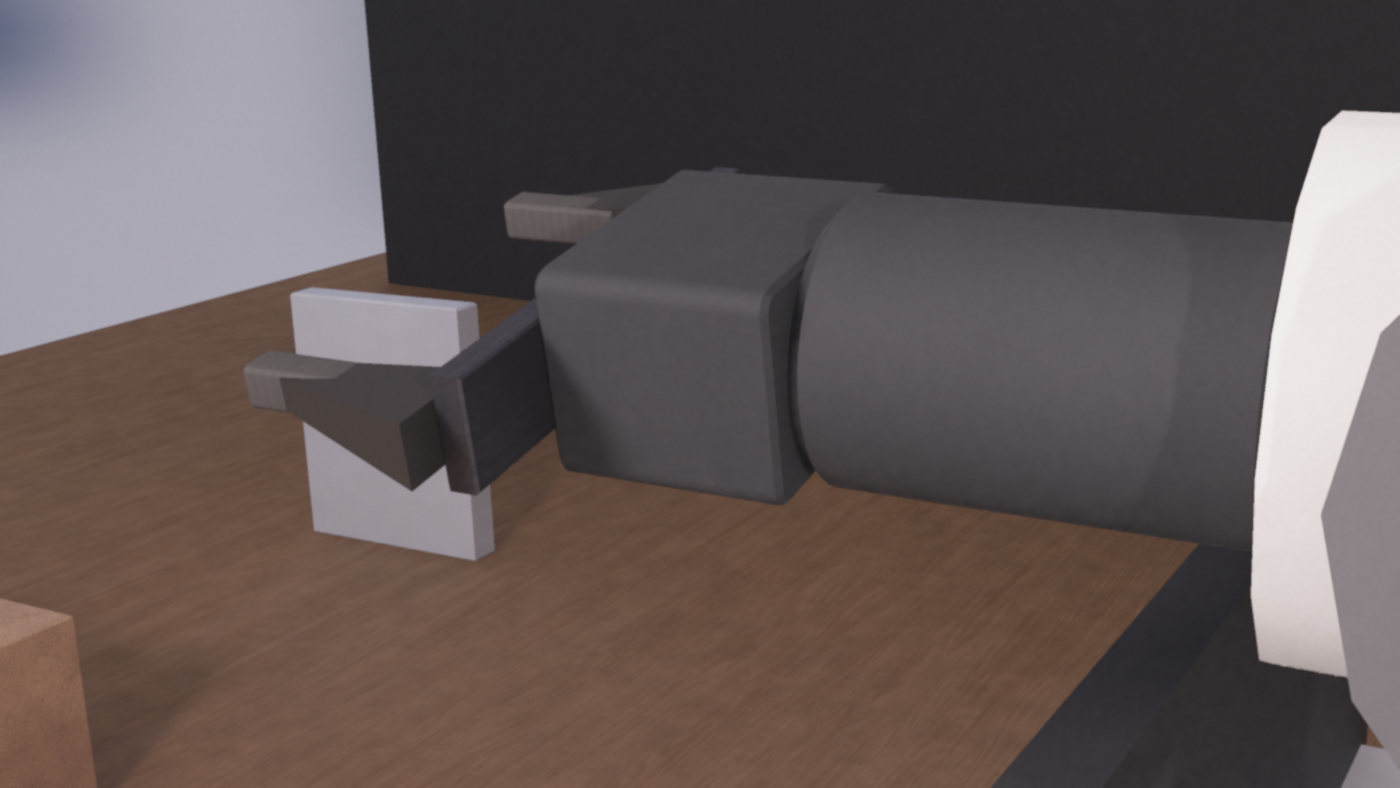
the point at (1053, 195) or the point at (892, 295) farther away:
the point at (1053, 195)
range to the point at (1181, 198):
380cm
proximity winner the point at (254, 412) vs the point at (1397, 160):
the point at (1397, 160)
the point at (702, 604) observed depth:
273cm
the point at (1094, 26) distance from lens:
382cm
distance between the point at (1397, 160) and the point at (254, 412):
388cm
measured distance the point at (892, 295) to the point at (702, 604):
250cm
